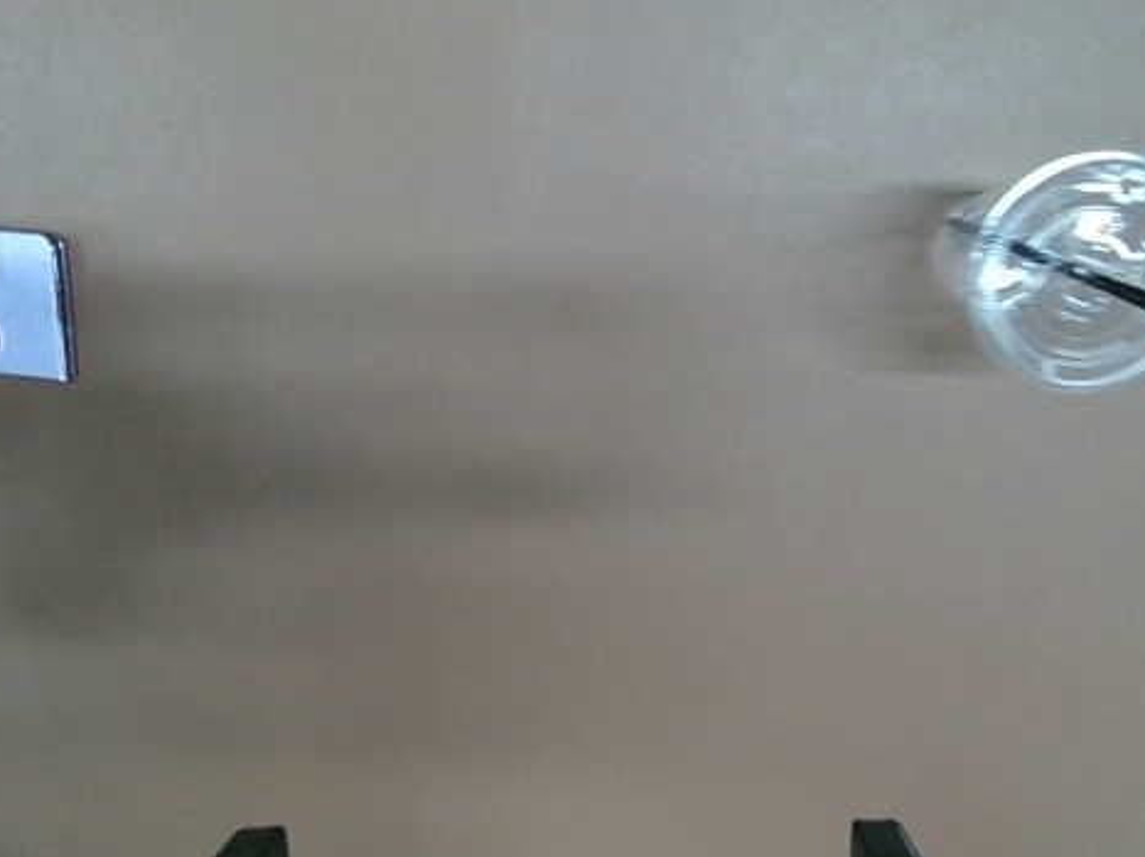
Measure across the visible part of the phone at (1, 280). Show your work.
Physical size ~ 8.4 cm
Edges: (1, 229), (1, 374)
Apparent size = 374 - 229 = 145 px
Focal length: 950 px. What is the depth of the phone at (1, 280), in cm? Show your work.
Distance from the camera = focal length * physical size / apparent size = 950 * 8.4 / 145 = 55.0 cm
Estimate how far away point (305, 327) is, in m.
0.56
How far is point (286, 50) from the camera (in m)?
0.51
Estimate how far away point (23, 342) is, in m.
0.55
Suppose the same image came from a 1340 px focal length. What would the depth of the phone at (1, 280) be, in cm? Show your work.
Distance from the camera = focal length * physical size / apparent size = 1340 * 8.4 / 145 = 77.6 cm
